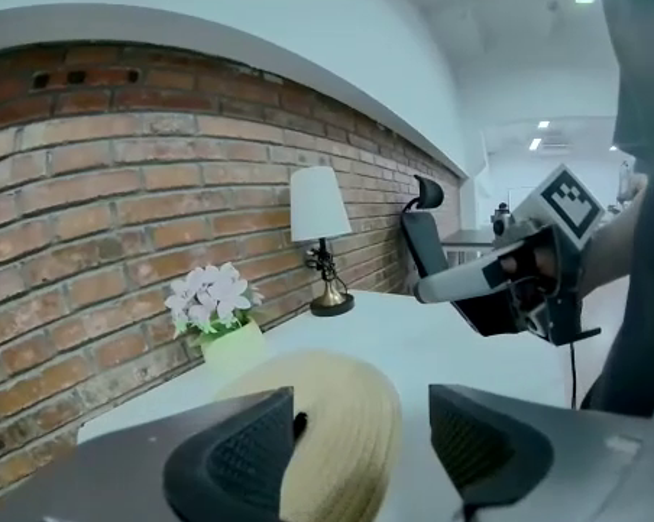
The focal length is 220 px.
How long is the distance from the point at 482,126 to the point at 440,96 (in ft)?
3.840

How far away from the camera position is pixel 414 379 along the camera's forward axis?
0.953 feet

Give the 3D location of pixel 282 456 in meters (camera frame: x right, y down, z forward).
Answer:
(-0.021, 0.078, 0.069)

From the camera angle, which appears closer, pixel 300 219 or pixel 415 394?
pixel 415 394

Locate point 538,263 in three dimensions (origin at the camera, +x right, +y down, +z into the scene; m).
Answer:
(0.177, -0.001, 0.134)

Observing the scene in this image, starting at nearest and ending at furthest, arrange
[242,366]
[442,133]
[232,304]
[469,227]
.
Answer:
1. [232,304]
2. [242,366]
3. [442,133]
4. [469,227]

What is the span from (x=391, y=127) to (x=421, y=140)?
28.5cm

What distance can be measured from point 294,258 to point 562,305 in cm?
58.4

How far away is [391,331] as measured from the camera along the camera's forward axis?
1.445ft

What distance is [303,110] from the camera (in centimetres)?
63.8

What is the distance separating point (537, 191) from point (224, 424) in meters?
0.244

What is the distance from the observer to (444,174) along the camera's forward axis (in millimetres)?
1833

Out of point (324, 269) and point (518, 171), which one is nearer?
point (324, 269)

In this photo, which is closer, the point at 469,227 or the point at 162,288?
the point at 162,288

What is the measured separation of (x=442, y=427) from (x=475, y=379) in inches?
11.02

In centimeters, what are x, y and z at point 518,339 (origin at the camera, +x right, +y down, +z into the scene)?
(35.9, 14.4, 30.3)

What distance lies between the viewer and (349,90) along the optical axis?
61.9 cm

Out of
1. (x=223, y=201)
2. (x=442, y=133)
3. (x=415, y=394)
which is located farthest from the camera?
(x=442, y=133)

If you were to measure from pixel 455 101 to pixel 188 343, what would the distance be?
2.726 meters

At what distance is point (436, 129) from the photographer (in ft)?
3.966

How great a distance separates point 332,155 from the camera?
2.423 ft

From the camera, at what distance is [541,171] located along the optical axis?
3188 millimetres

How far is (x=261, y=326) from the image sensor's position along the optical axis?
0.544 meters
